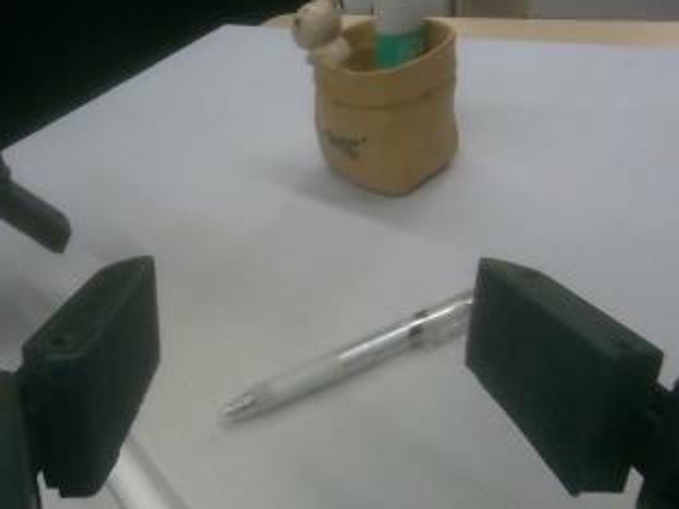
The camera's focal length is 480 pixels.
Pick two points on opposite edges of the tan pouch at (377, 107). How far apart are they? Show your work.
True size ≈ 7.6 cm
Endpoints: (315, 109), (452, 106)
Size in pixels = √((452 - 315)² + (109 - 106)²) = 137 px
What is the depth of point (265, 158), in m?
0.351
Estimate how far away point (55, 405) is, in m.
0.066
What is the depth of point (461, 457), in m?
0.165
